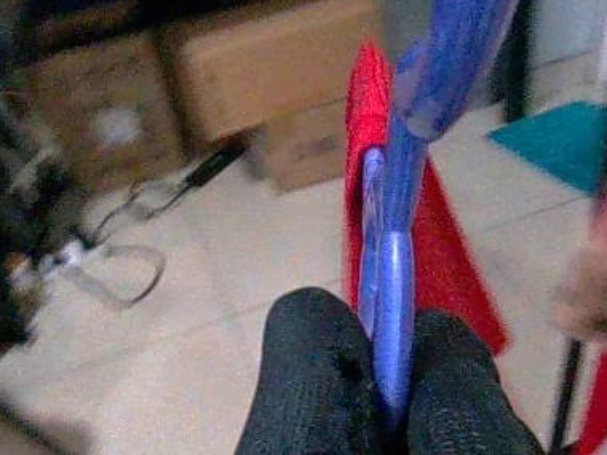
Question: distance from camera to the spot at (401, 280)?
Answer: Around 77 mm.

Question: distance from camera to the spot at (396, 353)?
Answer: Around 74 mm.

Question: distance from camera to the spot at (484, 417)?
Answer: Around 65 mm.

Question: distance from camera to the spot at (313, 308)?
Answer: Around 82 mm.

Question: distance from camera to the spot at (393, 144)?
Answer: Around 71 mm.

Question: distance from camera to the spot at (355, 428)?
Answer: Around 64 mm.

